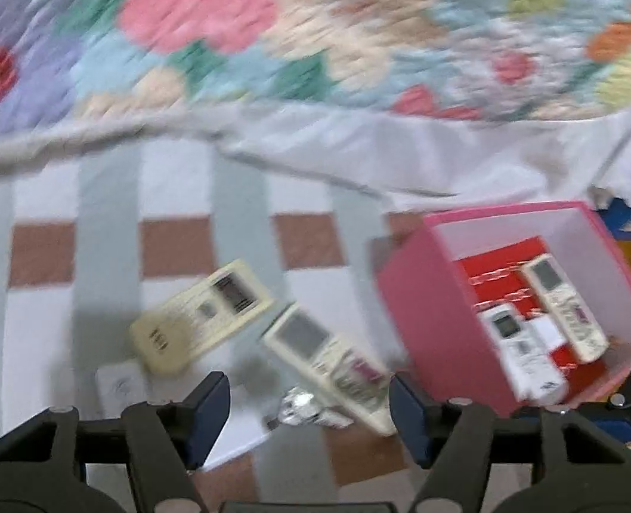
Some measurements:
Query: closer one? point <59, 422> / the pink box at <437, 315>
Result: I'd say point <59, 422>.
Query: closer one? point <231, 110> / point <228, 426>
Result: I'd say point <228, 426>.
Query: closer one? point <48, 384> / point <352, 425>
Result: I'd say point <48, 384>.
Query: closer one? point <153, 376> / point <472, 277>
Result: I'd say point <153, 376>.
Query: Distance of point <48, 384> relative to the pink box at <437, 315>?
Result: Roughly 327 millimeters in a straight line.
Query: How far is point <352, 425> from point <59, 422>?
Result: Roughly 311 millimeters in a straight line.
